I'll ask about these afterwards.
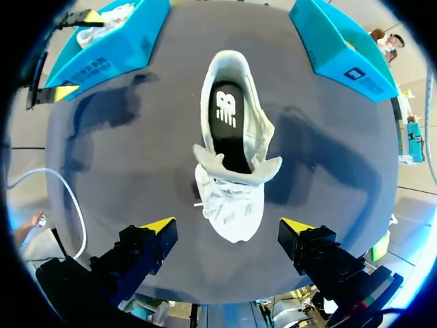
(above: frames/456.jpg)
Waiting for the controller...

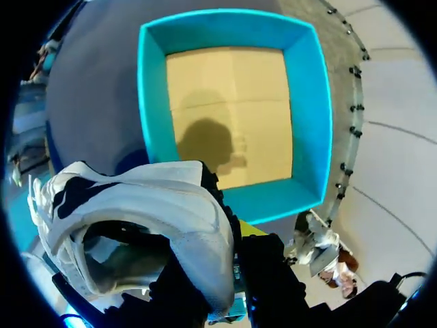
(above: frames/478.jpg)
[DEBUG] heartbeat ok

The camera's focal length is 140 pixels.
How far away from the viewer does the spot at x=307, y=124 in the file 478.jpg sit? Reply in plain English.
The depth is 26.4 centimeters.

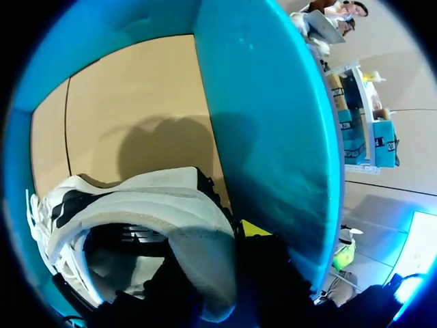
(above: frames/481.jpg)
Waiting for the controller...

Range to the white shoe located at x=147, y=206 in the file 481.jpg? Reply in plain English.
The depth is 6.6 centimeters.

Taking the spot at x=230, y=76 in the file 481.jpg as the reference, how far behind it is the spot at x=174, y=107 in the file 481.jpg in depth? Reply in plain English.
Depth difference is 5.4 centimeters.

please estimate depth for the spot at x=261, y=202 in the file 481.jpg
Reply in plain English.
I'd estimate 10.3 centimeters.

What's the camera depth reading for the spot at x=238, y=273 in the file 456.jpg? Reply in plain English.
Estimated at 27.6 centimeters.

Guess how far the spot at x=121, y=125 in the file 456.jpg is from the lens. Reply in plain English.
23.6 centimeters from the camera.

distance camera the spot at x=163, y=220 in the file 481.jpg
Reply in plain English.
Depth: 6.2 centimeters.

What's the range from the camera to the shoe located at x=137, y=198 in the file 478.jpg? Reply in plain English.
Roughly 7.7 centimeters.

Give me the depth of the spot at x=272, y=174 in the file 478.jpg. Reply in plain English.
Roughly 36.4 centimeters from the viewpoint.

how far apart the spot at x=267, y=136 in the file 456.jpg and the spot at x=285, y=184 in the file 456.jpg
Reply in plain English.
The distance is about 15.9 centimeters.

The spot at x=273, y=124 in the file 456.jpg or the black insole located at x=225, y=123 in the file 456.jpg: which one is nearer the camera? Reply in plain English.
Should be the black insole located at x=225, y=123 in the file 456.jpg.

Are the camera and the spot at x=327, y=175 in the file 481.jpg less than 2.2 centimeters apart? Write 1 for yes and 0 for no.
0

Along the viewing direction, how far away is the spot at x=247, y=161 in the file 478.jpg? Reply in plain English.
Roughly 34.5 centimeters.

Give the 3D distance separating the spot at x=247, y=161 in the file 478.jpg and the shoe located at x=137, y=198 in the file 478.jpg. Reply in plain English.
It comes to 29.0 centimeters.

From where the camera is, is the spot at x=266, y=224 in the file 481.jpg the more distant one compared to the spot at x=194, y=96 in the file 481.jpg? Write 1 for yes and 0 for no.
0

